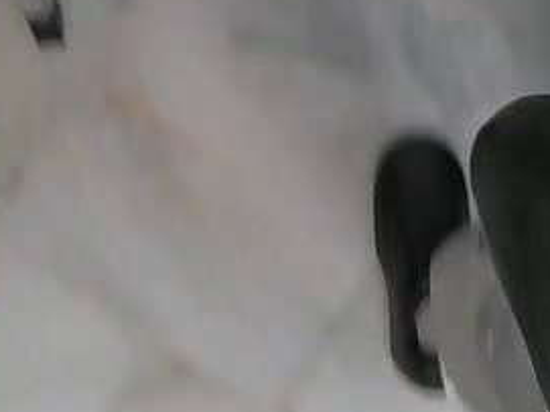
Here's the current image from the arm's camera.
Please tell me the depth of pixel (13, 15) as seen from the camera. Give it in inches. Answer in JSON.
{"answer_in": 23.9}
Quick one: depth of pixel (536, 139)? Give it in inches. Answer in JSON.
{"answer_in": 3.8}
depth of pixel (335, 74)
Give it in inches. Answer in JSON.
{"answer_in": 24.6}
What depth does the camera see pixel (171, 248) at? Give it in inches. Answer in JSON.
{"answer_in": 25.2}
Compute the norm of the vector from pixel (536, 139) to pixel (13, 15). Give it in inches. Answer in JSON.
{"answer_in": 22.8}
Give me the range from the camera to pixel (252, 11). Give it in inches. Answer in JSON.
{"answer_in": 24.2}
What is the distance between pixel (171, 248) and pixel (108, 386), measured point to point? Give it in inches. Answer in JSON.
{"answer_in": 4.8}
